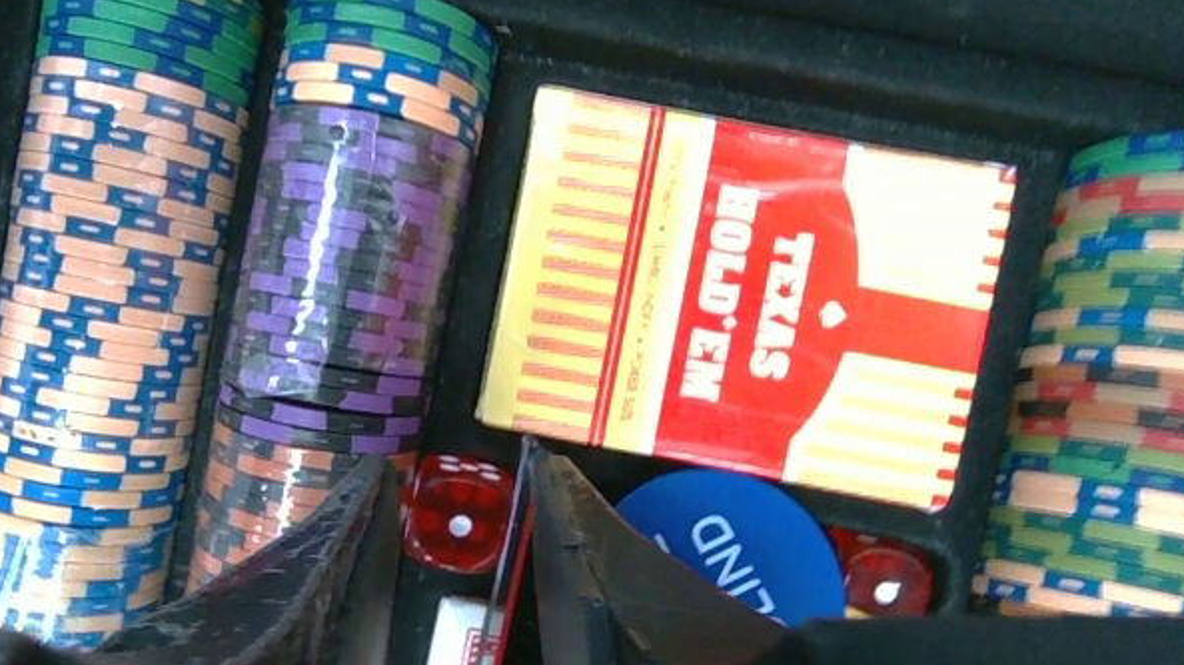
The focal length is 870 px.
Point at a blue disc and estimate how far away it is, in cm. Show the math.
Pixel: (717, 516)
Edges: (660, 477), (843, 602)
Span in pixels = sqrt((843 - 660)^2 + (602 - 477)^2) = 222 px
Actual span: about 4.0 cm
Distance = focal length * actual span / span in pixels = 870 * 4.0 / 222 = 15.7 cm
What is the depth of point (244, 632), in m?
0.074
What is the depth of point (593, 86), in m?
0.165
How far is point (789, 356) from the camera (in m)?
0.162
